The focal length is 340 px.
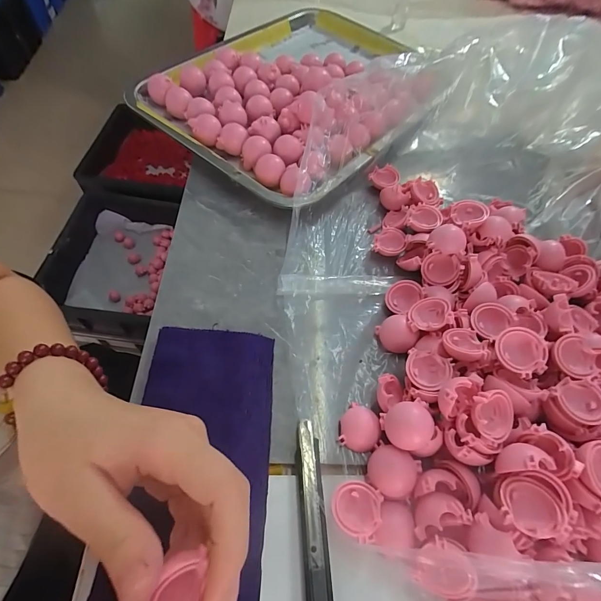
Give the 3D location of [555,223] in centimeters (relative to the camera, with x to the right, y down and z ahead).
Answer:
(24.3, -7.3, 32.9)

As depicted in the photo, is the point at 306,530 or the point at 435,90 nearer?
the point at 306,530

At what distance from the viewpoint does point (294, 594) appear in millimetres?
178

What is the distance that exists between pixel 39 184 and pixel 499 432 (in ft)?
7.496

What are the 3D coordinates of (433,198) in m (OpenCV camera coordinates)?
(0.127, -0.097, 0.332)

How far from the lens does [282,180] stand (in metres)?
0.325

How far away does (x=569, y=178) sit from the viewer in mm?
349

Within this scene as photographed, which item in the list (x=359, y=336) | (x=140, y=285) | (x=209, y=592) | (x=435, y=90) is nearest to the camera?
(x=209, y=592)

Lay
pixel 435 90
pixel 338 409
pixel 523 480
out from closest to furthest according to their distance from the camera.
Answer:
pixel 523 480 < pixel 338 409 < pixel 435 90

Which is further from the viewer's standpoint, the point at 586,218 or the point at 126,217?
the point at 126,217

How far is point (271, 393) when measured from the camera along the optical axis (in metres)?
0.241

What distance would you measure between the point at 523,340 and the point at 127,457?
236 mm

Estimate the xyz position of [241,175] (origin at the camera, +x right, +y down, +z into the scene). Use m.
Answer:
(-0.054, -0.116, 0.324)

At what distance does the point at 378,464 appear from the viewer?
213 mm

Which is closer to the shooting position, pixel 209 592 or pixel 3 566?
pixel 209 592

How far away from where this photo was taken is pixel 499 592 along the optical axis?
16.7cm

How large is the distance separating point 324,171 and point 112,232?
94.2 cm

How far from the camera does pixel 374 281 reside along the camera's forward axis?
0.956 ft

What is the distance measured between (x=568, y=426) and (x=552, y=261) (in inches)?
6.19

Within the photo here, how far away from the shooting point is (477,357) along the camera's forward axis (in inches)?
8.97

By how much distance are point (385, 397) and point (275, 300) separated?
11.6 cm

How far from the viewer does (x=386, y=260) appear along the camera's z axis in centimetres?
31.2

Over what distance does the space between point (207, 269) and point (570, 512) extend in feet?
0.927
